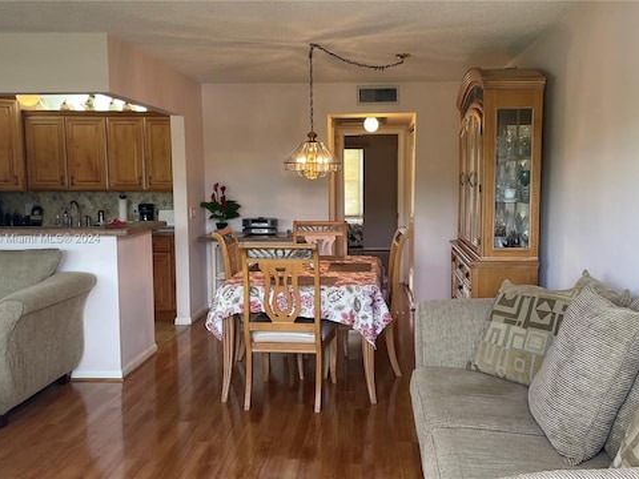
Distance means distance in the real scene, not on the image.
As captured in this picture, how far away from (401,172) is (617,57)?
478 centimetres

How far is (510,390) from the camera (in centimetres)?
224

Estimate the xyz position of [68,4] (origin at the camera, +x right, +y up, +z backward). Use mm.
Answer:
(-1412, 1327, -3243)

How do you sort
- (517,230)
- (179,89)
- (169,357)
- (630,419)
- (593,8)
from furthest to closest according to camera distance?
1. (179,89)
2. (169,357)
3. (517,230)
4. (593,8)
5. (630,419)

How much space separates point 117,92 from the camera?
3978 millimetres

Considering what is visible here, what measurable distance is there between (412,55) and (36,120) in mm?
3821

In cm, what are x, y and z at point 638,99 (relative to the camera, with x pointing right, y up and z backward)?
(144, 63, -243)

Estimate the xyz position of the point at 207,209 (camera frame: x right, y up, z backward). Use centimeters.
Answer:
(-116, 31, -586)

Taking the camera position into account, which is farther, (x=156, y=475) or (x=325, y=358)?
(x=325, y=358)

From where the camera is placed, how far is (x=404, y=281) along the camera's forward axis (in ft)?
23.8

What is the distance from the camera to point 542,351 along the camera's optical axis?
7.45 ft

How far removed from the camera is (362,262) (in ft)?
13.4

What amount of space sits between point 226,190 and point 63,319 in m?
2.63

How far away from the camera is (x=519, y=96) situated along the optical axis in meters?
3.53

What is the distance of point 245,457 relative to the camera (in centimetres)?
274

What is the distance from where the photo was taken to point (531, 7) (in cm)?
318

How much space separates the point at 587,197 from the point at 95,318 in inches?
128

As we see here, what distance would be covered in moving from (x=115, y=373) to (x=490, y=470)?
2967 mm

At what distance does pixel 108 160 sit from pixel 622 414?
5307 millimetres

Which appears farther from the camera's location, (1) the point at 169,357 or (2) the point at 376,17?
(1) the point at 169,357

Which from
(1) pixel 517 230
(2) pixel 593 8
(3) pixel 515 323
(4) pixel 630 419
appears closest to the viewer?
(4) pixel 630 419

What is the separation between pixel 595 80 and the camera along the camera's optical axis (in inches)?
115

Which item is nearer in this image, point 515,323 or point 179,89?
point 515,323
